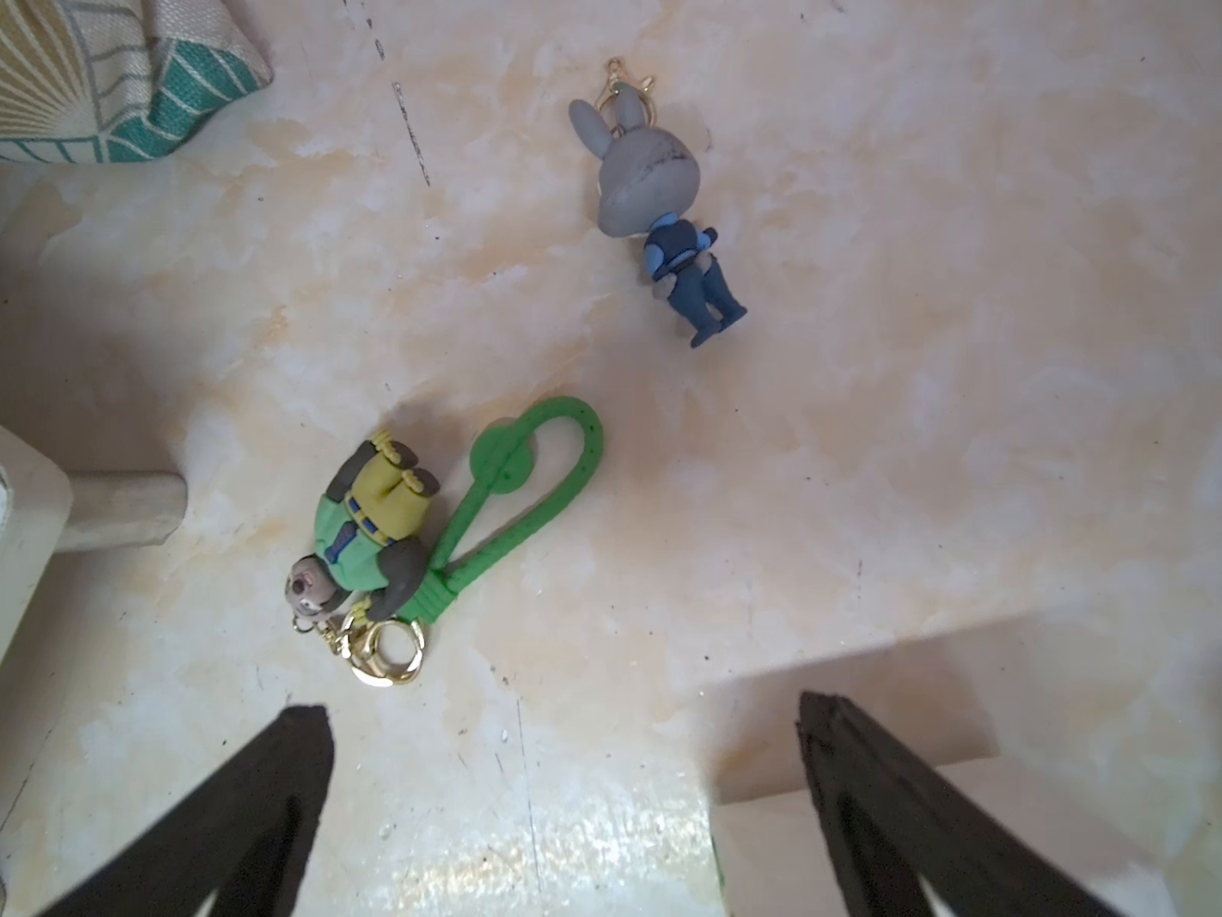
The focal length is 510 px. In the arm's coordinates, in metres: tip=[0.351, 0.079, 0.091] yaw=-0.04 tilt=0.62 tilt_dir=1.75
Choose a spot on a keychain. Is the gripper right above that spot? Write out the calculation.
Keychain: at (364, 541)
Going straight down, the gripper lands at: (600, 646)
Error right in the image ≈ -0.075 m
Error up in the image ≈ 0.032 m
Image right, in the arm's axes = (cos(yaw), sin(yaw)) = (cos(-0.04), sin(-0.04)) = (0.999, -0.040)
Image up, in the arm's axes = (-sin(yaw), cos(yaw)) = (0.040, 0.999)
Move = error right × image right + error up × image up = -0.075 × (0.999, -0.040) + 0.032 × (0.040, 0.999) = (-0.074, 0.035) m
New position = tip + move = (0.351, 0.079) + (-0.074, 0.035) = (0.277, 0.114) m
Length of the move = √((-0.074)² + 0.035²) = 0.082 m
Lined up (within 0.02 m)? 0.082 ≥ 0.02, so no
